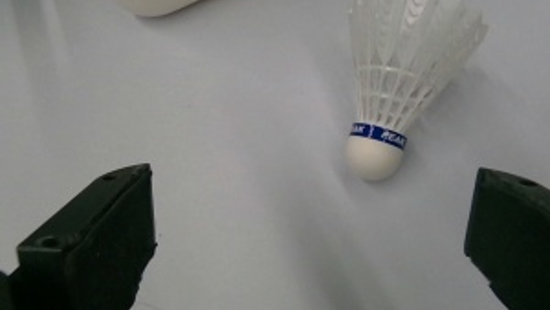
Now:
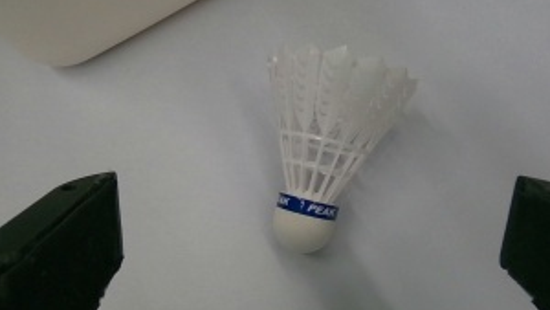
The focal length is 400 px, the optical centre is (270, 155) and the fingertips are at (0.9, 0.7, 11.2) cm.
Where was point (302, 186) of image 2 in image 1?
[377, 116]
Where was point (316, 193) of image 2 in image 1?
[389, 122]
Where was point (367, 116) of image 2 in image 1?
[443, 52]
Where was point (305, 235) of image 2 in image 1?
[377, 161]
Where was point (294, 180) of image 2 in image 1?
[368, 111]
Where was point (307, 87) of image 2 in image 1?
[390, 23]
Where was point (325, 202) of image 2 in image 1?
[397, 131]
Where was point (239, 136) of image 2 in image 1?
[310, 84]
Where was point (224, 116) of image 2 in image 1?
[297, 66]
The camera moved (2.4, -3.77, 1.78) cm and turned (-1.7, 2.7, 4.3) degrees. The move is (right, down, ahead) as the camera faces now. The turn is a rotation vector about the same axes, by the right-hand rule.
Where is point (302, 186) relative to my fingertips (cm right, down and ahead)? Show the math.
In image 1: (377, 116)
Lens distortion: small
With the camera's turn undone = (377, 116) rotated by (1.7, -2.7, -4.3) degrees = (354, 97)
Shift in y = 97 - 186 = -89 px
Pixels from centre = 97 - 155 = -58 px
Depth = (focal length * move down - pixels from centre * move ahead) / shift = (400 * (-3.77) - (-58) * 1.78) / (-89) = (-1508 - (-103.24)) / (-89) = -1404.76 / (-89) = 15.8 cm
Right of the camera = (x - centre x) * depth / focal length = (302 - 270) * 15.8 / 400 = 1.3 cm
Down from the camera = (y - centre y) * depth / focal length = (186 - 155) * 15.8 / 400 = 1.2 cm
From the fingertips = (right, down, depth) - fingertips = (1.3, 1.2, 15.8) - (0.9, 0.7, 11.2) = (0.4, 0.5, 4.6) cm
Would closing now pinch that exact spot? no
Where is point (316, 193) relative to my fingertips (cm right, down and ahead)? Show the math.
In image 1: (389, 122)
Lens distortion: small
With the camera's turn undone = (389, 122) rotated by (1.7, -2.7, -4.3) degrees = (366, 102)
Shift in y = 102 - 193 = -91 px
Pixels from centre = 102 - 155 = -53 px
Depth = (focal length * move down - pixels from centre * move ahead) / shift = (400 * (-3.77) - (-53) * 1.78) / (-91) = (-1508 - (-94.34)) / (-91) = -1413.66 / (-91) = 15.5 cm
Right of the camera = (x - centre x) * depth / focal length = (316 - 270) * 15.5 / 400 = 1.8 cm
Down from the camera = (y - centre y) * depth / focal length = (193 - 155) * 15.5 / 400 = 1.5 cm
From the fingertips = (right, down, depth) - fingertips = (1.8, 1.5, 15.5) - (0.9, 0.7, 11.2) = (0.9, 0.8, 4.3) cm
Would closing now pinch that exact spot? no
